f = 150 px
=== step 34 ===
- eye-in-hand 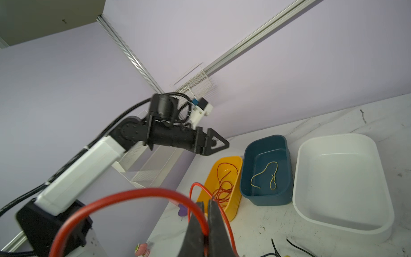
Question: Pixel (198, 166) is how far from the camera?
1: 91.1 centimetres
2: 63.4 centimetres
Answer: 1: 91.1 centimetres

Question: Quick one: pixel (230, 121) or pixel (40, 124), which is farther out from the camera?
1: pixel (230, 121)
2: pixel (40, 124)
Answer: 1: pixel (230, 121)

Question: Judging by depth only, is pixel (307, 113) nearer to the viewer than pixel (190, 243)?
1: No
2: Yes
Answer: 1: No

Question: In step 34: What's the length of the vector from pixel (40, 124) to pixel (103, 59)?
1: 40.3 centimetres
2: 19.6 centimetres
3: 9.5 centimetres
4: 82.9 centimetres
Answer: 1: 40.3 centimetres

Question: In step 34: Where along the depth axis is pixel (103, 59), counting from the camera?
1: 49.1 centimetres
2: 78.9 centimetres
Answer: 2: 78.9 centimetres

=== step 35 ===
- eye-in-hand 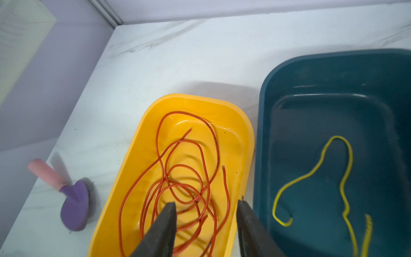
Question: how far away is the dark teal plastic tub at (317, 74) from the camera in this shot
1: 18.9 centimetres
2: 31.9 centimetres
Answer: 1: 18.9 centimetres

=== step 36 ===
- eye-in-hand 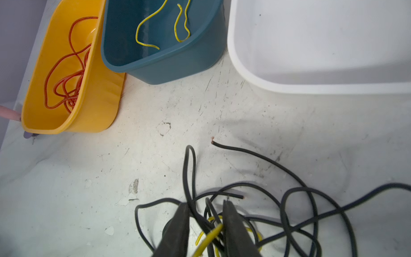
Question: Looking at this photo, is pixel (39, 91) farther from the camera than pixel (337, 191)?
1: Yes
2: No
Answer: 1: Yes

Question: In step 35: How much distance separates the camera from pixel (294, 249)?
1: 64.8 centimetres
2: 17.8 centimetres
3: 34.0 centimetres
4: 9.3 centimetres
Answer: 2: 17.8 centimetres

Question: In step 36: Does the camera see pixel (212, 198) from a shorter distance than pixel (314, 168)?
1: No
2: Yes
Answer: 1: No

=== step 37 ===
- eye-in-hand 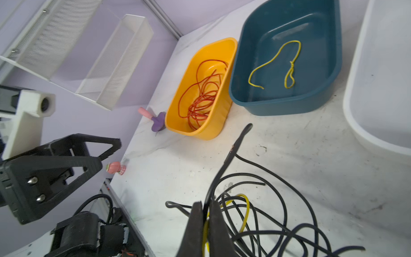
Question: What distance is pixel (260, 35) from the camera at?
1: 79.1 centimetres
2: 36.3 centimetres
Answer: 2: 36.3 centimetres

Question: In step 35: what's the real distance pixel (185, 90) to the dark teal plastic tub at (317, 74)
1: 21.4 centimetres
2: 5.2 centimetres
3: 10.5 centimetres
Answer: 1: 21.4 centimetres

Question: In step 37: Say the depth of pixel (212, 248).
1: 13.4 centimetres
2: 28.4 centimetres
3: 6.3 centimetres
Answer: 3: 6.3 centimetres

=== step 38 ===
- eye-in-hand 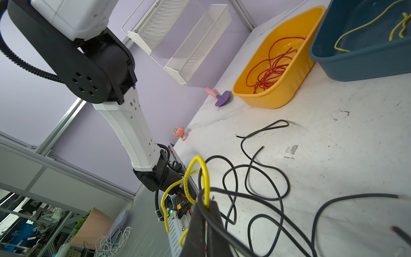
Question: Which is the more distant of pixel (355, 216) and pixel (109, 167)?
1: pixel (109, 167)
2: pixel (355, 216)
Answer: 1: pixel (109, 167)

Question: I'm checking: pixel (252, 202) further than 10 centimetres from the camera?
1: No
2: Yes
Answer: 2: Yes

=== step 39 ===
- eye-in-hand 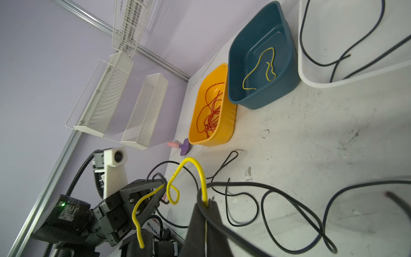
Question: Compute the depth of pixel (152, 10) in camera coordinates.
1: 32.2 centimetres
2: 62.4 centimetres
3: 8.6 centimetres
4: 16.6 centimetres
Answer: 2: 62.4 centimetres

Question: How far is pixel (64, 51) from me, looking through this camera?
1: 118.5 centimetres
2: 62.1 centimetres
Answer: 2: 62.1 centimetres

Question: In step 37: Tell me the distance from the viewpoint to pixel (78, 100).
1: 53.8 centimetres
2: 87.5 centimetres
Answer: 1: 53.8 centimetres

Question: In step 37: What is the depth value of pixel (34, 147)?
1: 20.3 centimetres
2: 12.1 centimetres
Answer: 1: 20.3 centimetres

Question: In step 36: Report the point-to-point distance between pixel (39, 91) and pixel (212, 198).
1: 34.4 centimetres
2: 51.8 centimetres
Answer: 1: 34.4 centimetres

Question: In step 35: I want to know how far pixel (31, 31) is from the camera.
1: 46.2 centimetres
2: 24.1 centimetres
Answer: 2: 24.1 centimetres

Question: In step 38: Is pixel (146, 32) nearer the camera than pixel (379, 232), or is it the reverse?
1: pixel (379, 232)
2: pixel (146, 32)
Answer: 1: pixel (379, 232)

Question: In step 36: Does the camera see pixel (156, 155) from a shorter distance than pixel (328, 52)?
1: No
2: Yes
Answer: 1: No

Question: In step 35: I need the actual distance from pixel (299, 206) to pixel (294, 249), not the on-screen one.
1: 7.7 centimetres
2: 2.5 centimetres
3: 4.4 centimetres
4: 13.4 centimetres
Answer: 3: 4.4 centimetres

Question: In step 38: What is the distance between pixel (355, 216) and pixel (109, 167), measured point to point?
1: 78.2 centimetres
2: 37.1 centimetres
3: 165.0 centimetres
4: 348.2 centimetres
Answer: 1: 78.2 centimetres

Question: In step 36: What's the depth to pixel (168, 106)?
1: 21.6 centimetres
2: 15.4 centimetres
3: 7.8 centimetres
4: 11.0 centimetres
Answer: 1: 21.6 centimetres

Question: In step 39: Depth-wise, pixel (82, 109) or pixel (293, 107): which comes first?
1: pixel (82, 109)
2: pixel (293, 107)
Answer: 2: pixel (293, 107)

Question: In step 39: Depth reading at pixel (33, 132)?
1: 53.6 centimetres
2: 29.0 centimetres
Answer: 1: 53.6 centimetres

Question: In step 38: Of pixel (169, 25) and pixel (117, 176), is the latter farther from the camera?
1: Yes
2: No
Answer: 1: Yes

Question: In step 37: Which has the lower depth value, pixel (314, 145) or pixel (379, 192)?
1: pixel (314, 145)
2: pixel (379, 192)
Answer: 2: pixel (379, 192)

